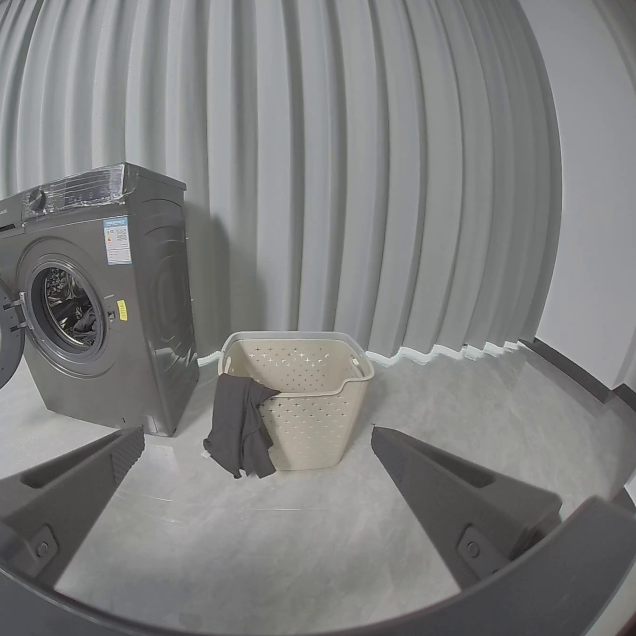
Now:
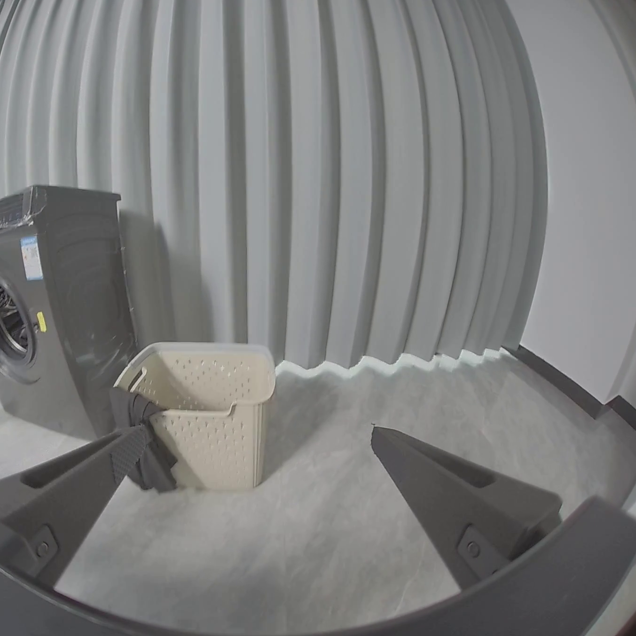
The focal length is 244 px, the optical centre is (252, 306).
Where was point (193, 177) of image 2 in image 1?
[253, 172]
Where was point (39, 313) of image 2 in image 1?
[120, 301]
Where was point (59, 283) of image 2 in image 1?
[145, 269]
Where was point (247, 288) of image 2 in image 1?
[302, 281]
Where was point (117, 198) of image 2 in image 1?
[184, 187]
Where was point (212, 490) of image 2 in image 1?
[297, 471]
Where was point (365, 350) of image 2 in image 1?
[402, 341]
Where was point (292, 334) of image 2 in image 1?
[341, 326]
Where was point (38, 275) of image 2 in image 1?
[125, 259]
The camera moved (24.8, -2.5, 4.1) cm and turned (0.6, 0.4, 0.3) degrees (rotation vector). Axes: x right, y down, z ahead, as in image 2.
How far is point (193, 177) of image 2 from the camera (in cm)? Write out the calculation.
Match in image 1: (253, 172)
Lens distortion: too large to triangulate
Depth ≈ 96.3 cm
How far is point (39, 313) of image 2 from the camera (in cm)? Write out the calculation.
Match in image 1: (120, 301)
Lens distortion: too large to triangulate
Depth ≈ 54.6 cm
